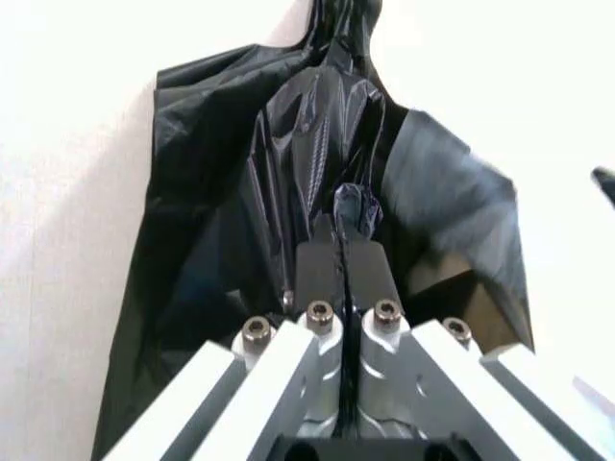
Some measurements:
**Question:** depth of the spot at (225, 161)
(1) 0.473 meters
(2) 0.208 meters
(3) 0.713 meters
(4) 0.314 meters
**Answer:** 2

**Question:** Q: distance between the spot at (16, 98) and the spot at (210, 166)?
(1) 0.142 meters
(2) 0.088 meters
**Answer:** 1

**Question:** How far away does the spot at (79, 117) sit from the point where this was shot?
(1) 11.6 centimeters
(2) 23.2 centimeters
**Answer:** 2

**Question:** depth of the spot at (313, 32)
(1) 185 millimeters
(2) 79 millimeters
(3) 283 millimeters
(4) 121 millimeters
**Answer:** 3

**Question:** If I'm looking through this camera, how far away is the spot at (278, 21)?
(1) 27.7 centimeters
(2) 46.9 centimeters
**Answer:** 1

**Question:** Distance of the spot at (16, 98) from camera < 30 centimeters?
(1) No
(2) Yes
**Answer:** 2

